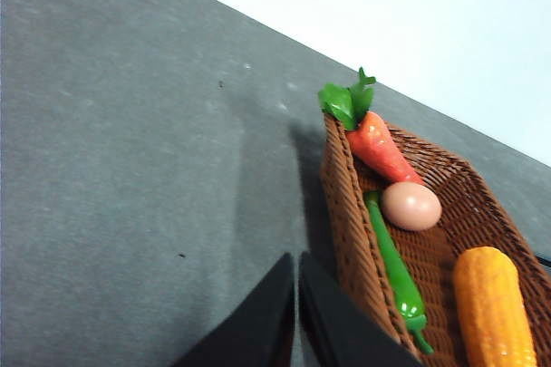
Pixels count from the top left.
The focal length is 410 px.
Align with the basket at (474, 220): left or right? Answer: Easy: right.
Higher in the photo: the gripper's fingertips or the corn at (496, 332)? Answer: In the photo, the gripper's fingertips appear higher than the corn at (496, 332).
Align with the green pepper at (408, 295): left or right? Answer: Easy: right.
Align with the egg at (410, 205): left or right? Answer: Easy: right.
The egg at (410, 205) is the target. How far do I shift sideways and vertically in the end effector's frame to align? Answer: To center the egg at (410, 205) on the tool axis, the gripper moves 10.0 centimetres right and 9.3 centimetres down.
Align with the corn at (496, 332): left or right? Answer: Easy: right.
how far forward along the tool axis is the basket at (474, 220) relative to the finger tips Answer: The basket at (474, 220): 26.6 centimetres.
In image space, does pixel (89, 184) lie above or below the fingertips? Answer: In the photo, pixel (89, 184) is above the fingertips.
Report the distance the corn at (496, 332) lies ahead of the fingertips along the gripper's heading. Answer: 11.1 centimetres ahead.
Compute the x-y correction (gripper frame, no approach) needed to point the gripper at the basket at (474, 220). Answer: It's 17.8 centimetres right and 12.8 centimetres down in the gripper's frame.
